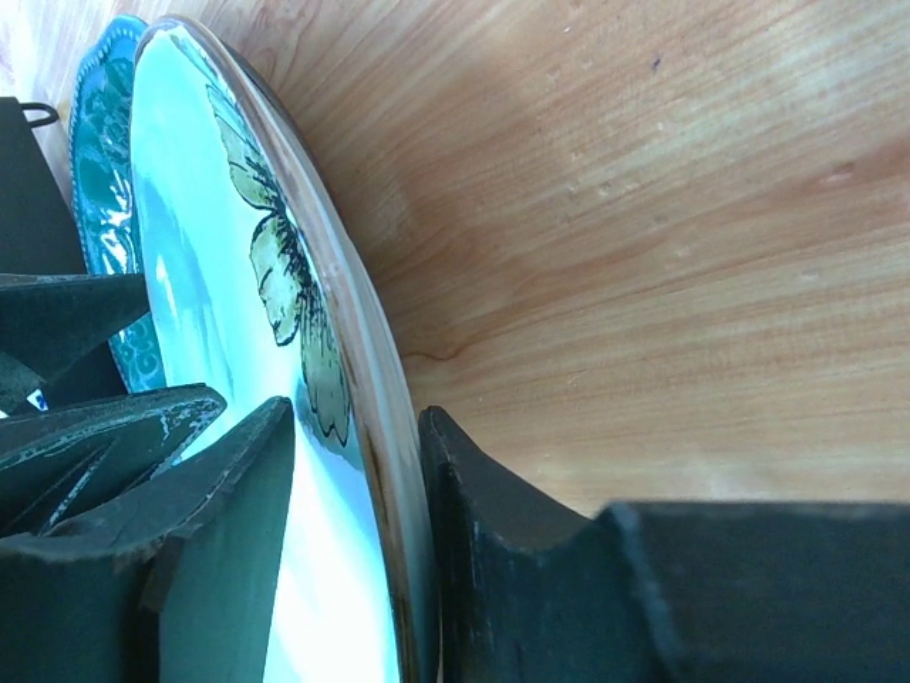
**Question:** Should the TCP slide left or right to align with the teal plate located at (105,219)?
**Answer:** left

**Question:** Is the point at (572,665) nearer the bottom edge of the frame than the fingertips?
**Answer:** yes

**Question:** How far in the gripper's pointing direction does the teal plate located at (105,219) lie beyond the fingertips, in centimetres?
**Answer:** 13.8

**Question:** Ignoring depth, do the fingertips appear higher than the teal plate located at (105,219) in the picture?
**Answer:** no

